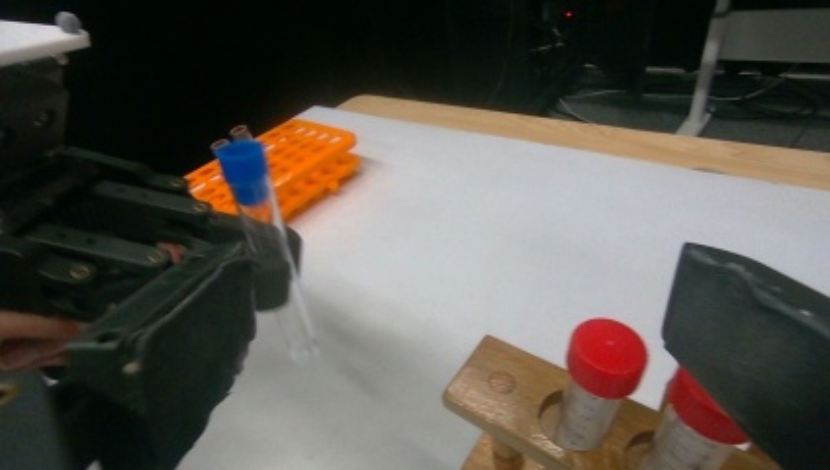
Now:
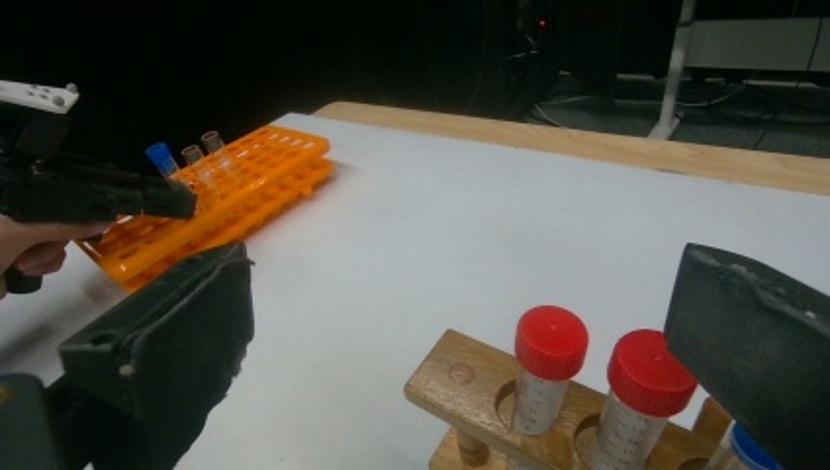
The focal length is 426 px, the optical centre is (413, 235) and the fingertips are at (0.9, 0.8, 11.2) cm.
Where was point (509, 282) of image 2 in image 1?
[541, 285]
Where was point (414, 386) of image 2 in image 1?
[452, 394]
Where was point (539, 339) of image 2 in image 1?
[594, 355]
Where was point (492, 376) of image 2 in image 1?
[534, 387]
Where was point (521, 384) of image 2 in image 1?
[569, 398]
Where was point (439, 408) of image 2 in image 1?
[479, 417]
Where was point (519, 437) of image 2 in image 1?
[564, 452]
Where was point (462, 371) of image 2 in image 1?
[503, 379]
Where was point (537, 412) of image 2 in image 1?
[586, 428]
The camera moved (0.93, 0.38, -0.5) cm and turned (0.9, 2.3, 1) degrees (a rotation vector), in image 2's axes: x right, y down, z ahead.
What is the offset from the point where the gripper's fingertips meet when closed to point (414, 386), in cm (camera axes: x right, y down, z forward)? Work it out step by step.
Same point in image 1: (452, 394)
Lens distortion: small
With the camera's turn undone = (452, 394) rotated by (-0.9, -2.3, -1) degrees = (438, 401)
Disparity in x = 438 - 414 = 24 px
Pixels from centre = 438 - 413 = 25 px
Depth = (focal length × move right - pixels from centre × move ahead) / disparity = (426 × 0.93 - 25 × (-0.5)) / 24 = (396.18 - (-12.5)) / 24 = 408.68 / 24 = 17.0 cm
Right of the camera = (x - centre x) × depth / focal length = (414 - 413) × 17.0 / 426 = 0.0 cm
Down from the camera = (y - centre y) × depth / focal length = (386 - 235) × 17.0 / 426 = 6.0 cm
From the fingertips = (right, down, depth) - fingertips = (0.0, 6.0, 17.0) - (0.9, 0.8, 11.2) = (-0.9, 5.2, 5.8) cm
Between the fingers? no
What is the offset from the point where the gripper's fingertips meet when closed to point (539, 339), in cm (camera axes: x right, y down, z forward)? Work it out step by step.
Same point in image 1: (594, 355)
Lens distortion: small
With the camera's turn undone = (594, 355) rotated by (-0.9, -2.3, -1) degrees = (577, 357)
Disparity in x = 577 - 539 = 38 px
Pixels from centre = 577 - 413 = 164 px
Depth = (focal length × move right - pixels from centre × move ahead) / disparity = (426 × 0.93 - 164 × (-0.5)) / 38 = (396.18 - (-82)) / 38 = 478.18 / 38 = 12.6 cm
Right of the camera = (x - centre x) × depth / focal length = (539 - 413) × 12.6 / 426 = 3.7 cm
Down from the camera = (y - centre y) × depth / focal length = (339 - 235) × 12.6 / 426 = 3.1 cm
From the fingertips = (right, down, depth) - fingertips = (3.7, 3.1, 12.6) - (0.9, 0.8, 11.2) = (2.8, 2.3, 1.4) cm
Between the fingers? no
